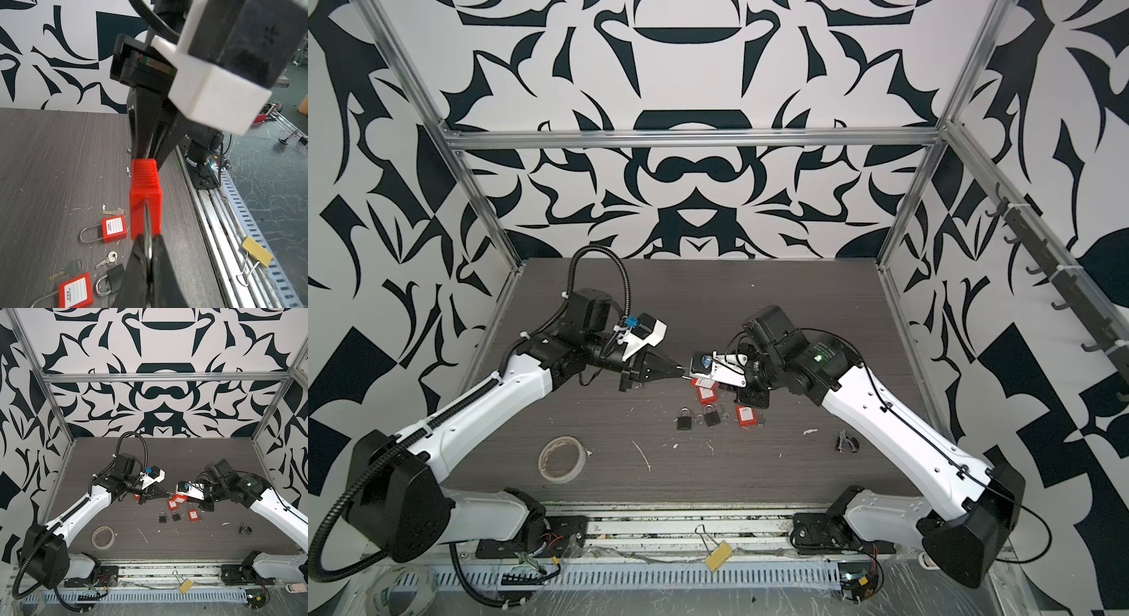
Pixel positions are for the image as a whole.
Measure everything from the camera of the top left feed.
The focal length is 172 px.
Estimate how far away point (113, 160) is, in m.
0.492
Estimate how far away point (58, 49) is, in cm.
57.8
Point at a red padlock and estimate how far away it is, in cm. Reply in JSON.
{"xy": [145, 197], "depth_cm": 10.4}
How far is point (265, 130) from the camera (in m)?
0.706
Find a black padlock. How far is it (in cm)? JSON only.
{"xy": [115, 277], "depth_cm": 28.7}
